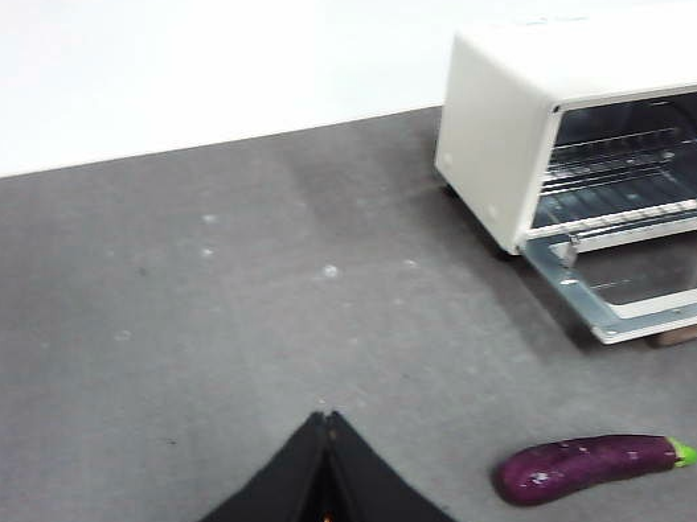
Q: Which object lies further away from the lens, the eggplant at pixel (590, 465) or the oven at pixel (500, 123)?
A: It's the oven.
